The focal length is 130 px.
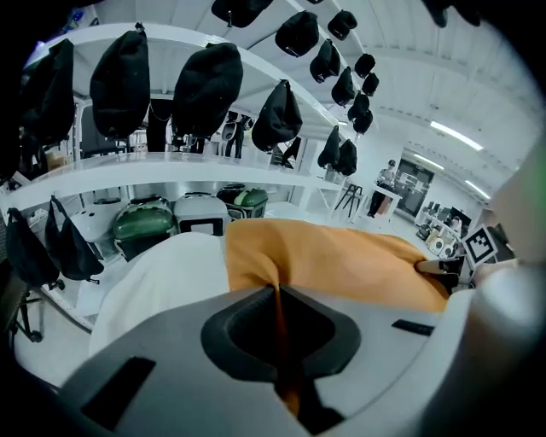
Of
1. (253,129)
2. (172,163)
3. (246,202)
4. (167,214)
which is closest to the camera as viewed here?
(172,163)

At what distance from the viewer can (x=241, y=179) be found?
17.69 inches

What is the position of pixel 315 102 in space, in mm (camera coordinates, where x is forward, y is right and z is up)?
(471, 189, 558)

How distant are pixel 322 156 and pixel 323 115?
229 millimetres

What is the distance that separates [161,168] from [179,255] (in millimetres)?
299

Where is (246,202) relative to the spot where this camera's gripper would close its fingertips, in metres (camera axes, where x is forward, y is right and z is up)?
(0.743, -0.202, 0.177)

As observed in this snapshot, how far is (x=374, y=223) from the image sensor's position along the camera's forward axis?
2502 millimetres

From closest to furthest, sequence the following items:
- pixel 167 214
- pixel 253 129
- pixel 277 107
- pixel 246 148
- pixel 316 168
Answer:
pixel 277 107 → pixel 253 129 → pixel 167 214 → pixel 316 168 → pixel 246 148

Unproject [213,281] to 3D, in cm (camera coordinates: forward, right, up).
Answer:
(42.6, -22.5, -22.1)

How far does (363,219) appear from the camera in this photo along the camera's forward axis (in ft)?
8.19

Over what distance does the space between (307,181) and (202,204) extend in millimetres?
606

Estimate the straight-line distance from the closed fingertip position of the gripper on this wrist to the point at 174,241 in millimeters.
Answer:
494

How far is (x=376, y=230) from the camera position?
2.15 meters

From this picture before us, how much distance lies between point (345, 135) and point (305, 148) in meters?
0.69

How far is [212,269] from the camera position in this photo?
44.8 cm

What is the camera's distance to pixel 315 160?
1435mm

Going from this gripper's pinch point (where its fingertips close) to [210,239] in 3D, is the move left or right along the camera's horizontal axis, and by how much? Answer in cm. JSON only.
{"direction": "left", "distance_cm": 28.8}

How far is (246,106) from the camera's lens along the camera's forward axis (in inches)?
28.21

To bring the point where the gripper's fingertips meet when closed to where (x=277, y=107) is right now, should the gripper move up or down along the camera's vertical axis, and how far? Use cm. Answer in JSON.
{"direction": "up", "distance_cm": 40.8}

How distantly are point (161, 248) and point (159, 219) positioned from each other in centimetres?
17.7

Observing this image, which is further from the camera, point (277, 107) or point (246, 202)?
point (246, 202)

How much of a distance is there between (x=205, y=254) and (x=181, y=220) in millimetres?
265

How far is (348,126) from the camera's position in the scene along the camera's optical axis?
3548mm

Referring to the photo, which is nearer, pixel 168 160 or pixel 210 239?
pixel 168 160

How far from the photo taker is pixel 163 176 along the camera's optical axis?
0.28 meters

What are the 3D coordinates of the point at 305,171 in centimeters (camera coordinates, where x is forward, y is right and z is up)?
(149.4, 37.3, 60.8)
